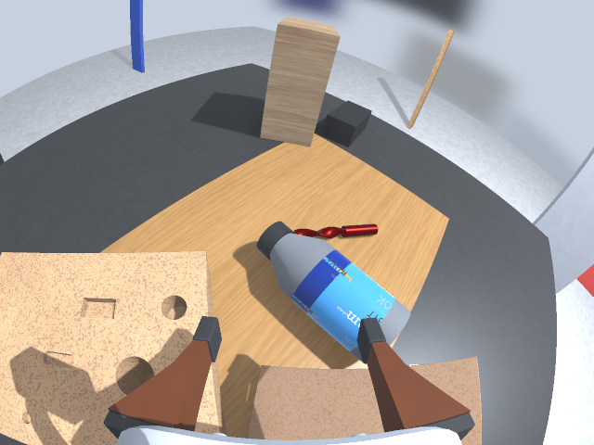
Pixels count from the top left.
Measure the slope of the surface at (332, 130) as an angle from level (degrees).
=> 90
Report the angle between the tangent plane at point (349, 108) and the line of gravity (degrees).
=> 90
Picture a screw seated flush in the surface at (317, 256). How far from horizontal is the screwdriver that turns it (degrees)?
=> 85
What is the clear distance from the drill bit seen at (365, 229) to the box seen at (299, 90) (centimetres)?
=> 14.8
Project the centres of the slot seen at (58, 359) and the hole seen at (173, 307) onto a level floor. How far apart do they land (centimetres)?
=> 8.4
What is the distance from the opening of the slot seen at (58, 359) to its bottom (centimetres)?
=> 0.4
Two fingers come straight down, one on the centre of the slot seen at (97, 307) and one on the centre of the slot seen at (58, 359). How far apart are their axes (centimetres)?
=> 4.3
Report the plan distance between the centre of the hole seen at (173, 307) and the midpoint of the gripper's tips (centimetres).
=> 6.5
